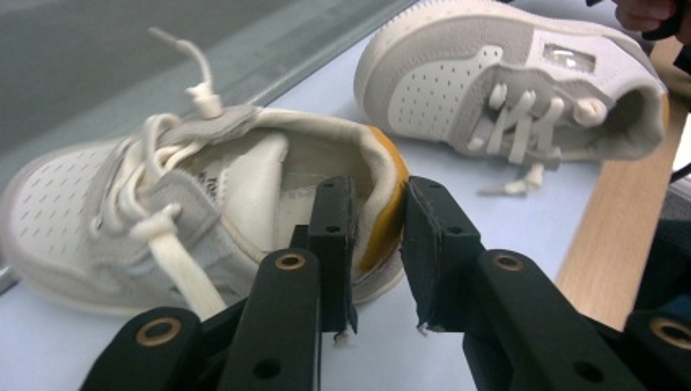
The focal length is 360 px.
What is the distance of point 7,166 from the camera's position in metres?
0.182

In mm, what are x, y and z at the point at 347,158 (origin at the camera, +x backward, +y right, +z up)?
(-134, 1, 14)

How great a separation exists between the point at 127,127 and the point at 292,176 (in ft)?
0.401

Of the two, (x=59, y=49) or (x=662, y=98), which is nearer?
(x=662, y=98)

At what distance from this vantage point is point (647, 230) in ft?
0.641

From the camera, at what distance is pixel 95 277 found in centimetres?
12.2

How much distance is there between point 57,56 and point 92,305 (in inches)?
7.70

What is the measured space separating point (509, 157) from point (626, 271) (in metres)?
0.083

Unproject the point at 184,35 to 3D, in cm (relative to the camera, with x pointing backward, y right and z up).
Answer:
(-26.0, -11.9, 11.9)

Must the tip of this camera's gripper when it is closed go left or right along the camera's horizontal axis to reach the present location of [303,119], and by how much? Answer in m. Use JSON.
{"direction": "left", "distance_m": 0.024}

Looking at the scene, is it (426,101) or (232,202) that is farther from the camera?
(426,101)

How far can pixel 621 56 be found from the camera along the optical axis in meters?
0.165

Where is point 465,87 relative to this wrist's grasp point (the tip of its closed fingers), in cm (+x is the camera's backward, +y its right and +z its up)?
(-5.3, 4.7, 5.9)

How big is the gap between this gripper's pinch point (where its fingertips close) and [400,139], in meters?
0.110

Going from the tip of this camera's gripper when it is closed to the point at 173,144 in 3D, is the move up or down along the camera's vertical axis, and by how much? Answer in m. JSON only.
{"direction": "up", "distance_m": 0.024}

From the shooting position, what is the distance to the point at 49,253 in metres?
0.125

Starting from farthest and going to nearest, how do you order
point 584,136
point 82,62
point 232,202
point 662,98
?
point 82,62
point 584,136
point 662,98
point 232,202

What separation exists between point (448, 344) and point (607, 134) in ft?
0.465

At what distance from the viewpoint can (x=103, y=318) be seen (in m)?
0.144

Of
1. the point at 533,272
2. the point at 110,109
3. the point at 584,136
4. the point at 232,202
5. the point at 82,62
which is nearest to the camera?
the point at 533,272

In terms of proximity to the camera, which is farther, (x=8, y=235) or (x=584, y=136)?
(x=584, y=136)

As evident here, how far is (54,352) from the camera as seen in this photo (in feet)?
0.446

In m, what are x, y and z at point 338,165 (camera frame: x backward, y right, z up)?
(-0.139, -0.003, 0.012)

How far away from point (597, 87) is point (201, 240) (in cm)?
17.7

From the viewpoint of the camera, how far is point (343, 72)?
0.250 meters

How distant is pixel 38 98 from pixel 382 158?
0.227 m

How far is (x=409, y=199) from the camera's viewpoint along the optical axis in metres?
0.100
